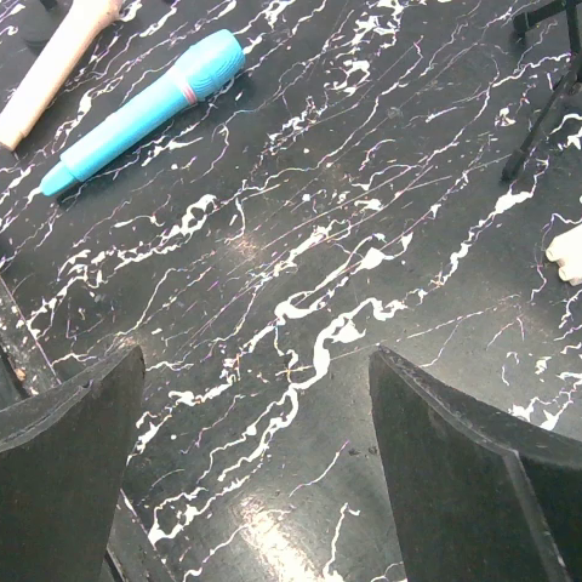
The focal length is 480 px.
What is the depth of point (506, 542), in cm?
6.8
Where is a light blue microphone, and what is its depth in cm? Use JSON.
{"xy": [205, 67], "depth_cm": 44.2}
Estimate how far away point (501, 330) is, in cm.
31.9
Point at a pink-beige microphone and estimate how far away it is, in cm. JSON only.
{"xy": [90, 17], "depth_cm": 53.2}
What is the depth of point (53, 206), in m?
0.473
